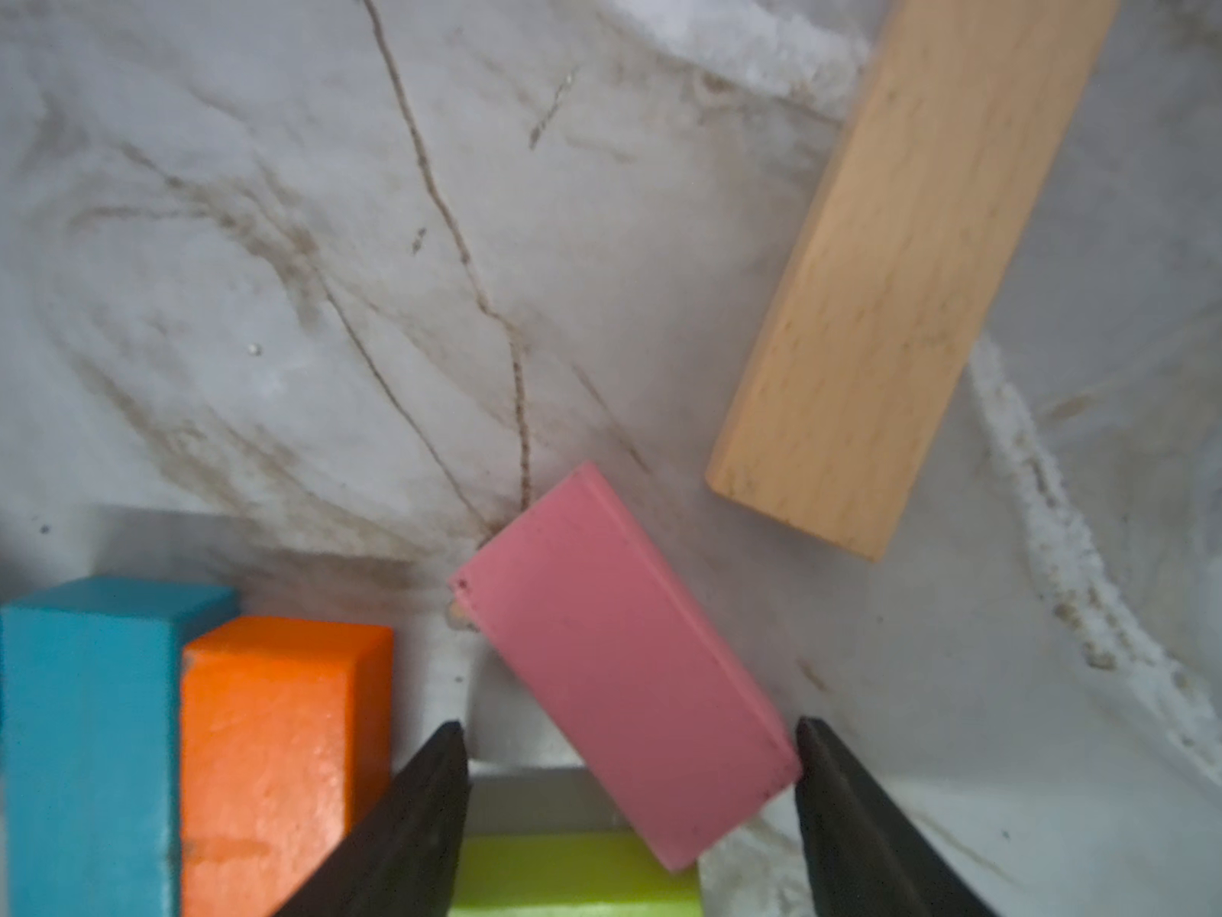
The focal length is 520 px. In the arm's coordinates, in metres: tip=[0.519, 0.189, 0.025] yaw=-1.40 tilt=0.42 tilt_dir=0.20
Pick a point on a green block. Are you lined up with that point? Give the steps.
Green block: at (569, 875)
Going straight down, the gripper lands at: (637, 749)
Error right in the image ≈ -0.012 m
Error up in the image ≈ -0.018 m
Image right, in the arm's axes = (cos(yaw), sin(yaw)) = (cos(-1.40), sin(-1.40)) = (0.170, -0.985)
Image up, in the arm's axes = (-sin(yaw), cos(yaw)) = (0.985, 0.170)
Move = error right × image right + error up × image up = -0.012 × (0.170, -0.985) + (-0.018) × (0.985, 0.170) = (-0.020, 0.009) m
Target = tip + move = (0.519, 0.189) + (-0.020, 0.009) = (0.499, 0.198) m
Distance to move = √((-0.020)² + 0.009²) = 0.022 m
Lined up (within 0.02 m)? 0.022 ≥ 0.02, so no
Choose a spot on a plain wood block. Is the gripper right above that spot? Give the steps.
Plain wood block: at (903, 278)
Going straight down, the gripper lands at: (637, 749)
Error right in the image ≈ 0.040 m
Error up in the image ≈ 0.076 m
Image right, in the arm's axes = (cos(yaw), sin(yaw)) = (cos(-1.40), sin(-1.40)) = (0.170, -0.985)
Image up, in the arm's axes = (-sin(yaw), cos(yaw)) = (0.985, 0.170)
Move = error right × image right + error up × image up = 0.040 × (0.170, -0.985) + 0.076 × (0.985, 0.170) = (0.082, -0.026) m
Target = tip + move = (0.519, 0.189) + (0.082, -0.026) = (0.601, 0.163) m
Distance to move = √(0.082² + (-0.026)²) = 0.086 m
Lined up (within 0.02 m)? 0.086 ≥ 0.02, so no
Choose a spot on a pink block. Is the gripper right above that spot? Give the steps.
Pink block: at (626, 682)
Going straight down, the gripper lands at: (637, 749)
Error right in the image ≈ -0.002 m
Error up in the image ≈ 0.018 m
Image right, in the arm's axes = (cos(yaw), sin(yaw)) = (cos(-1.40), sin(-1.40)) = (0.170, -0.985)
Image up, in the arm's axes = (-sin(yaw), cos(yaw)) = (0.985, 0.170)
Move = error right × image right + error up × image up = -0.002 × (0.170, -0.985) + 0.018 × (0.985, 0.170) = (0.017, 0.005) m
Target = tip + move = (0.519, 0.189) + (0.017, 0.005) = (0.536, 0.194) m
Distance to move = √(0.017² + 0.005²) = 0.018 m
Lined up (within 0.02 m)? 0.018 < 0.02, so yes
